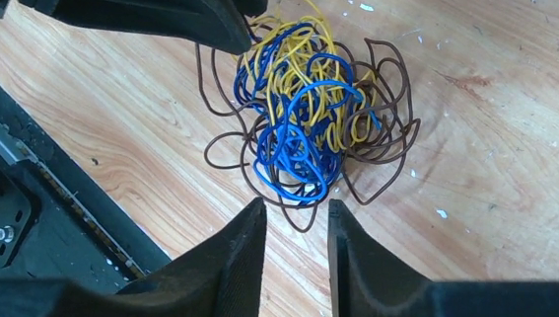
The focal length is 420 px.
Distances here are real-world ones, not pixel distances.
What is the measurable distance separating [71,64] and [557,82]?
0.350 meters

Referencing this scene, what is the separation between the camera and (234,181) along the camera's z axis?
284 millimetres

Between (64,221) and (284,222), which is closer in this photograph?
(284,222)

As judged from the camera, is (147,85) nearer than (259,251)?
No

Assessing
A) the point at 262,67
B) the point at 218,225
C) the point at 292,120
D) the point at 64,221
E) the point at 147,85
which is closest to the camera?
the point at 292,120

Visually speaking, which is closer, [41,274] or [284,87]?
[284,87]

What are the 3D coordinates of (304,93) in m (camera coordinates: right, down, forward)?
(0.013, -0.033, 0.216)

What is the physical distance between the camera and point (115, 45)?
338mm

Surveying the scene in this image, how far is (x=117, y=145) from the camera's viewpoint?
33.4 cm

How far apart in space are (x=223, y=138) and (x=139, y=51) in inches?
4.02

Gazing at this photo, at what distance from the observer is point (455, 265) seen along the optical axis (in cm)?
21.8

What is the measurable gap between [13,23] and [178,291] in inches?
16.53

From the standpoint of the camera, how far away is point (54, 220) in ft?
1.200

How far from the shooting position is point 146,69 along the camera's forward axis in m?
0.323

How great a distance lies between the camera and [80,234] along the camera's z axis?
351 mm

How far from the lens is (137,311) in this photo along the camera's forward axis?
4.5 centimetres

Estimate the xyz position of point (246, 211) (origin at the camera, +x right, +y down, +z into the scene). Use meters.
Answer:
(-0.009, 0.016, 0.129)

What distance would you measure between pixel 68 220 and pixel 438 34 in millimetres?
313

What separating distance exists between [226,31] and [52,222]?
27.2 centimetres

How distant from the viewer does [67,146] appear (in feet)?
1.181

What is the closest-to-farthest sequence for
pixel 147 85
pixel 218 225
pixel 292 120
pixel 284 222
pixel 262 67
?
pixel 292 120 < pixel 262 67 < pixel 284 222 < pixel 218 225 < pixel 147 85

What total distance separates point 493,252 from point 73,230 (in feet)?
1.020

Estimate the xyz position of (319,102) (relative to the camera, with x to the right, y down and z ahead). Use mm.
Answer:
(21, -29, 216)
